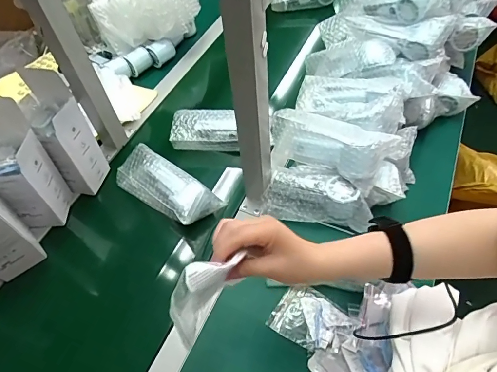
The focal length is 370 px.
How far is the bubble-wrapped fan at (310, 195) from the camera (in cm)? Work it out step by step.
Edges: (263, 198), (373, 216)
Real span: about 19.4 cm
Span in pixels = sqrt((373 - 263)^2 + (216 - 198)^2) = 111 px
Distance from the camera = focal length * real span / span in pixels = 370 * 19.4 / 111 = 64.7 cm
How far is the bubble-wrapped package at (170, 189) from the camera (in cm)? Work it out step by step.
Edges: (127, 157), (211, 213)
Real span: about 18.9 cm
Span in pixels = sqrt((211 - 127)^2 + (213 - 157)^2) = 101 px
Distance from the camera = focal length * real span / span in pixels = 370 * 18.9 / 101 = 69.2 cm
